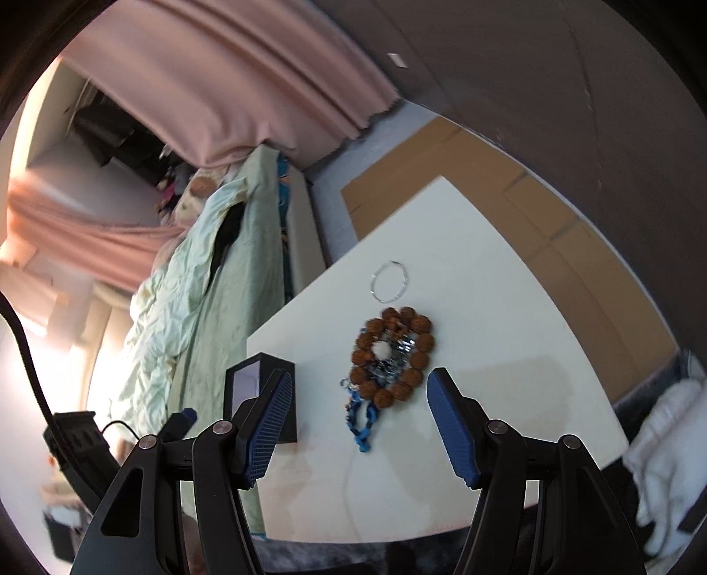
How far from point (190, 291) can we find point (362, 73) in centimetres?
139.9

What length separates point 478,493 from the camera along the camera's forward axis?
0.165 metres

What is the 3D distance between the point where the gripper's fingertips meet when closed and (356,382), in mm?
136

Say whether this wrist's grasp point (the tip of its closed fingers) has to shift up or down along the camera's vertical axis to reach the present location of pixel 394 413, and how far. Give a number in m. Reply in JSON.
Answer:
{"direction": "down", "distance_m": 0.069}

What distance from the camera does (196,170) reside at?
1.946 meters

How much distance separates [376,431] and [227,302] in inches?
21.40

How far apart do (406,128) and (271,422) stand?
152.1cm

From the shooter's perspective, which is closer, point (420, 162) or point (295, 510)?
point (295, 510)

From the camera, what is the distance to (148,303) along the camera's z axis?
49.47 inches

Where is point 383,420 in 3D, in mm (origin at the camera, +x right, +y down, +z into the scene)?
(26, 115, 253)

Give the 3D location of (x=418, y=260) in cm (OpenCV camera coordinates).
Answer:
(6.9, -5.0, 29.8)

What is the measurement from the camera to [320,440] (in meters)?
0.293

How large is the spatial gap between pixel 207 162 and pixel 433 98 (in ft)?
4.094

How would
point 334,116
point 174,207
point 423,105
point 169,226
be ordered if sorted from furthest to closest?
point 174,207 > point 169,226 > point 334,116 > point 423,105

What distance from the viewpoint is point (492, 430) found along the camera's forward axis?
0.071 m

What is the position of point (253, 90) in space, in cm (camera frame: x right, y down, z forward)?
(-55.1, -113.9, 103.5)

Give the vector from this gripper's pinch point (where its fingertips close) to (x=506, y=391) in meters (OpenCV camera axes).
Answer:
(0.119, 0.033, 0.059)

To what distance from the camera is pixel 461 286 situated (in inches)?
9.88

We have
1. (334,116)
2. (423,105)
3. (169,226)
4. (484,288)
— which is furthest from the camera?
(169,226)

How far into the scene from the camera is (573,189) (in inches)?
19.65

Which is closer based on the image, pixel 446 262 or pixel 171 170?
pixel 446 262

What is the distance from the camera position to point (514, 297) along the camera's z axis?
0.209 m

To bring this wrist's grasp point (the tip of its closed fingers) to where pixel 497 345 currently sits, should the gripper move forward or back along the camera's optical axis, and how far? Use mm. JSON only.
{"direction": "forward", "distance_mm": 78}

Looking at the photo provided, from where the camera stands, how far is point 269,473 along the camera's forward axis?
323mm

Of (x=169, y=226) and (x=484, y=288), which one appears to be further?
(x=169, y=226)

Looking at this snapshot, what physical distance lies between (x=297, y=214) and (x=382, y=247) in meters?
0.839

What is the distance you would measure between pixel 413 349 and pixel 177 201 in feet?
8.053
